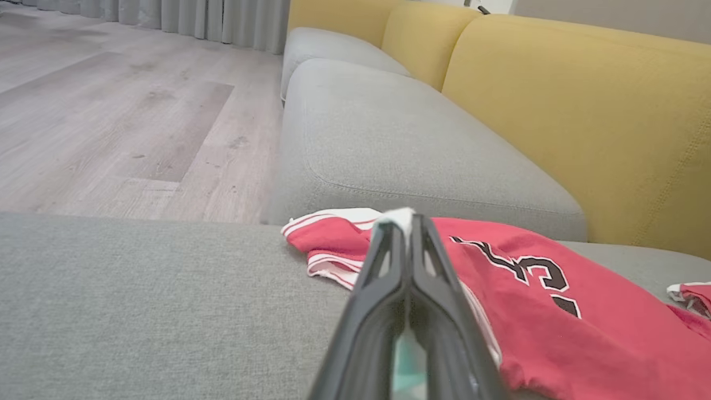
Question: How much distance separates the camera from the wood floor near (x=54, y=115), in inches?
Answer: approx. 55.2 in

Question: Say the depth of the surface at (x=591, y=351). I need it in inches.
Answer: approx. 9.3 in

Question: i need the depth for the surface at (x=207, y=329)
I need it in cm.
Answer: approx. 24.7 cm

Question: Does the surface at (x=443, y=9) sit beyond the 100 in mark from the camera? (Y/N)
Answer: N

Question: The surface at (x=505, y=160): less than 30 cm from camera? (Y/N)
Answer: N

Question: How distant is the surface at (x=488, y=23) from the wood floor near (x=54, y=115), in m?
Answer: approx. 1.524 m

